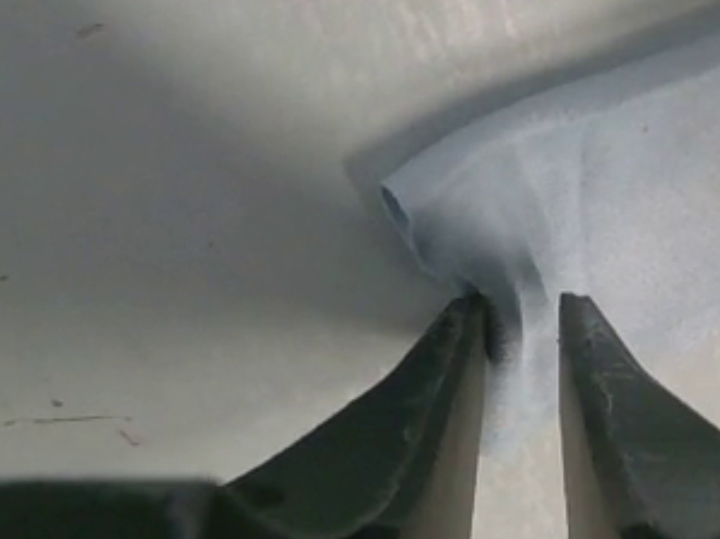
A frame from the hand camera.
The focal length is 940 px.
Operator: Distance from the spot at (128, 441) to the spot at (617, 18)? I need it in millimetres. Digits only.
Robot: 93
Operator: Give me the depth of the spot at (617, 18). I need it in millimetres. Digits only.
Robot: 133
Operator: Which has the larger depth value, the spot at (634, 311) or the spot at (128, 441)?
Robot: spot at (634, 311)
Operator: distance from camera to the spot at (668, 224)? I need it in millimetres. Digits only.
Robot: 158
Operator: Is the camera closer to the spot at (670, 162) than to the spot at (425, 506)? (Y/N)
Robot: N
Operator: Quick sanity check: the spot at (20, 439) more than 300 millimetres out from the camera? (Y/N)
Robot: N
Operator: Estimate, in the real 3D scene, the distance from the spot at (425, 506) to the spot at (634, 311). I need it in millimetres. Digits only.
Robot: 101
